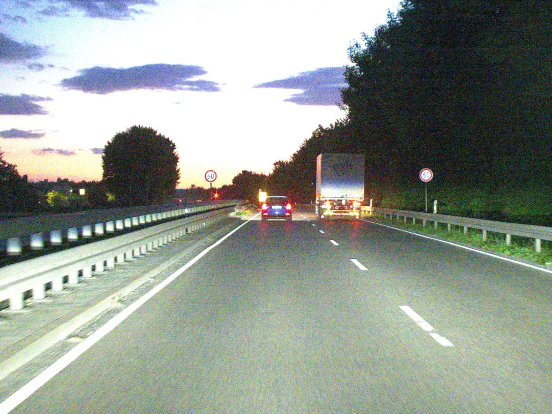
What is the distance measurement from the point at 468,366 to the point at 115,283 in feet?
30.4

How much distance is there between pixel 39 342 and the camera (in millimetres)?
11610

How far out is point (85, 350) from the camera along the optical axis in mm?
12002

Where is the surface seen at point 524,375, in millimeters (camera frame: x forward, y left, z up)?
(10450, -2127, -1438)

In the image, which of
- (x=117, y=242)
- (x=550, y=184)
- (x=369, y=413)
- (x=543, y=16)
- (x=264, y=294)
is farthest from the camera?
(x=550, y=184)

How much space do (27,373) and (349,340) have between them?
3.79m

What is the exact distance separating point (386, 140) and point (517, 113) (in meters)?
35.4

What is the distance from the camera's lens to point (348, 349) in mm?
12126

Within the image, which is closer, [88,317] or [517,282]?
[88,317]

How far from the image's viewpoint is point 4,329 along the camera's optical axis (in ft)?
41.0

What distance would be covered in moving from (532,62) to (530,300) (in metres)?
15.3

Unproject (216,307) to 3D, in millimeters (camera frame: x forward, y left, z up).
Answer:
(16585, 813, -1356)

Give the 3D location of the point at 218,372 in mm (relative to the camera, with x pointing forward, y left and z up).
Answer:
(10580, 501, -1420)

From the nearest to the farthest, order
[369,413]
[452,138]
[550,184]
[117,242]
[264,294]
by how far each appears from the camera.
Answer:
[369,413]
[264,294]
[117,242]
[550,184]
[452,138]

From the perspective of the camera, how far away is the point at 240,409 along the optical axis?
8.81m

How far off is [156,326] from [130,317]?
920 millimetres

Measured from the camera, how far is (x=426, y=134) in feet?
169

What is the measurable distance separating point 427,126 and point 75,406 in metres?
43.6

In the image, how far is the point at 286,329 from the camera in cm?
1401

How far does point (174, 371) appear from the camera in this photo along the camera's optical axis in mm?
10671

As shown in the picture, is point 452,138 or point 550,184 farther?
point 452,138

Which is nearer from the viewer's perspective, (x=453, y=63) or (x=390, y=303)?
(x=390, y=303)

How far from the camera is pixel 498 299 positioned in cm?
1812
